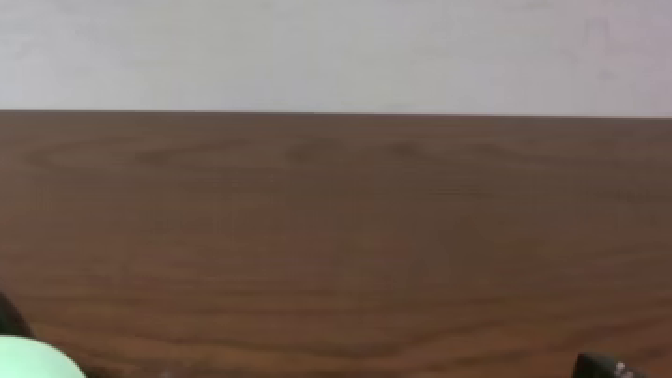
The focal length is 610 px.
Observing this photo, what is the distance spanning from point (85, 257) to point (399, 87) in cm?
31.6

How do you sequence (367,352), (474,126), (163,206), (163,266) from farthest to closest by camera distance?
(474,126)
(163,206)
(163,266)
(367,352)

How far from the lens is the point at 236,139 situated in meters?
0.55

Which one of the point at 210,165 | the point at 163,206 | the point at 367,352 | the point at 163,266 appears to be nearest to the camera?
the point at 367,352

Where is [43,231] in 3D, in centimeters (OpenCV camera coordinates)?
(-20.9, 3.0, 40.9)

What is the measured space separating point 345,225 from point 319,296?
0.260 feet

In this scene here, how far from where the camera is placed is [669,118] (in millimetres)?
580

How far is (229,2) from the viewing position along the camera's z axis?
523mm

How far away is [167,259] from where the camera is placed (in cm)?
39.2

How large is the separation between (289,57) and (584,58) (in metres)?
0.25

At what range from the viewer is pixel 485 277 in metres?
0.40

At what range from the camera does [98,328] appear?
13.08 inches

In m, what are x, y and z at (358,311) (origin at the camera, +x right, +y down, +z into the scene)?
(0.012, 0.072, 0.361)

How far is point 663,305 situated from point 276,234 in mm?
238

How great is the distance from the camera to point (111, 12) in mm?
526

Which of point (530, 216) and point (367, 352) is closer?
point (367, 352)

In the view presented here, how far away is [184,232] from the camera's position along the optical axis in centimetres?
41.8

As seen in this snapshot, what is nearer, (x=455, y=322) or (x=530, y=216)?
(x=455, y=322)

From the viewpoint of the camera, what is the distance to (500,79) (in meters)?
0.56

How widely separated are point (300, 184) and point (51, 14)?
28.3cm

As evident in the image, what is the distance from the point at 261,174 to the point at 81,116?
0.704ft

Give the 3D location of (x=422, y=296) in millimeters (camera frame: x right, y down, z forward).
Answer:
(50, 65, 375)

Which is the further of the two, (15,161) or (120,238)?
(15,161)
